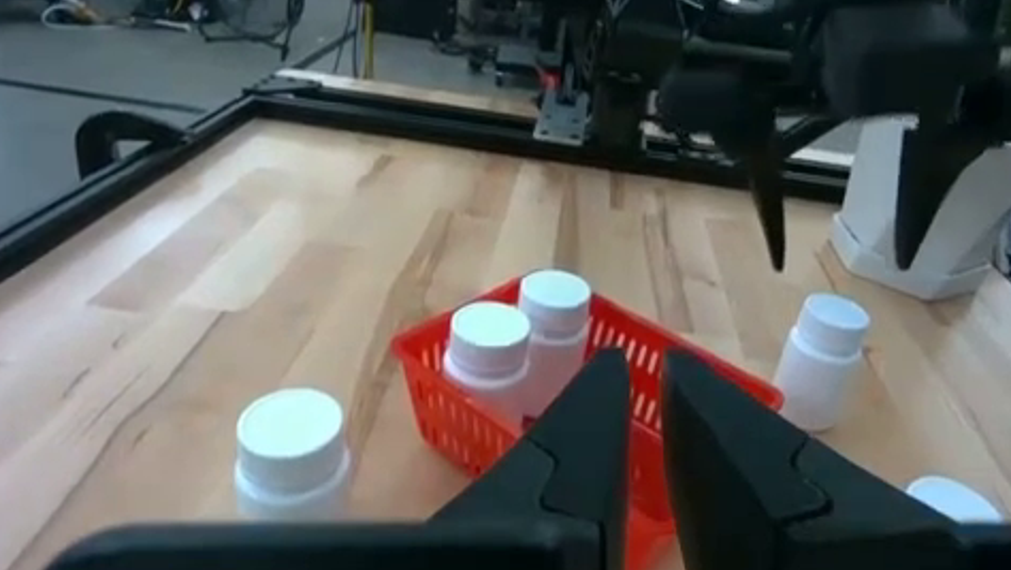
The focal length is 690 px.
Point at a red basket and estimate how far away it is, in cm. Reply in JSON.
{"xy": [466, 432], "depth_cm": 31.4}
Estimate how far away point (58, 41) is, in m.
3.50
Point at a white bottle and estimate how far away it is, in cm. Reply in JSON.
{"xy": [822, 351], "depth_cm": 36.9}
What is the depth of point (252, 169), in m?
0.58
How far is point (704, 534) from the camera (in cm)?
7.9
